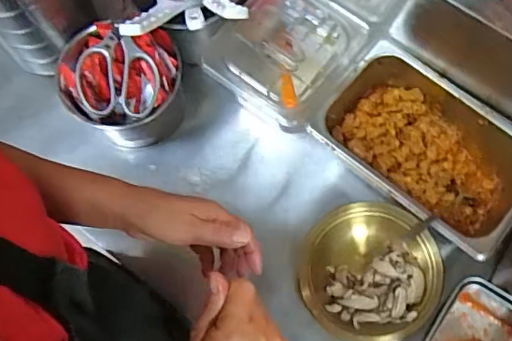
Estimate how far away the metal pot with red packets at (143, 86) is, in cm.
70.0
